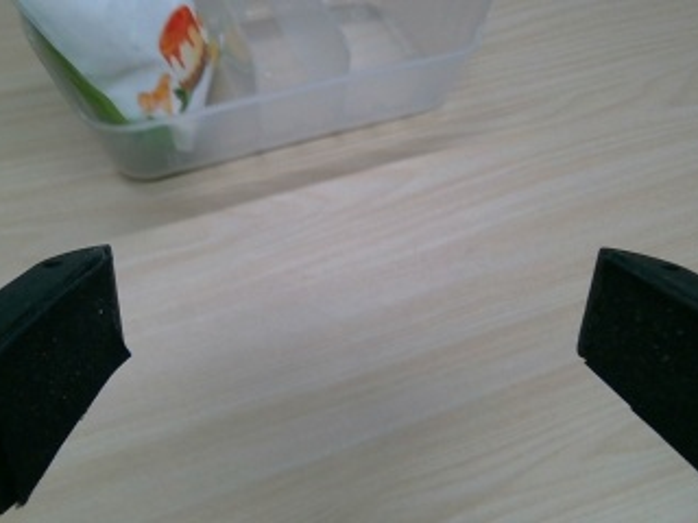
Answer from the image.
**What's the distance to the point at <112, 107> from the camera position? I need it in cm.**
~21.7 centimetres

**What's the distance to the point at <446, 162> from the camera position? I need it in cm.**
~29.8 centimetres

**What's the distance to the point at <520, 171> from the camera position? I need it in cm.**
~30.0 centimetres

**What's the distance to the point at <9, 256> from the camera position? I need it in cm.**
~23.3 centimetres

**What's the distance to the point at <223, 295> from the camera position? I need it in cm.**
~23.7 centimetres

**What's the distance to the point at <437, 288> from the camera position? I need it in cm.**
~25.4 centimetres

